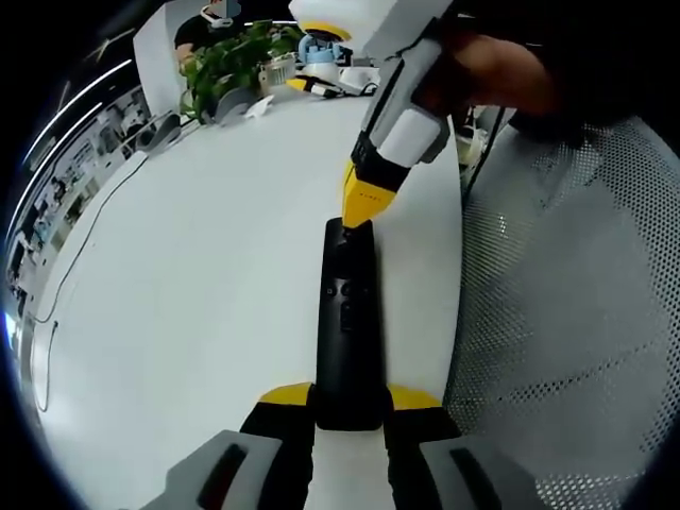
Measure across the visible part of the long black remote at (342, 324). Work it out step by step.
True span ≈ 3.7 cm
Edges: (319, 323), (379, 328)
Span in pixels = √((379 - 319)² + (328 - 323)²) = 60 px
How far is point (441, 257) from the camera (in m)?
0.172
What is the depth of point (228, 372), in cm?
12.6
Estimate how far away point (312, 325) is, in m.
0.145
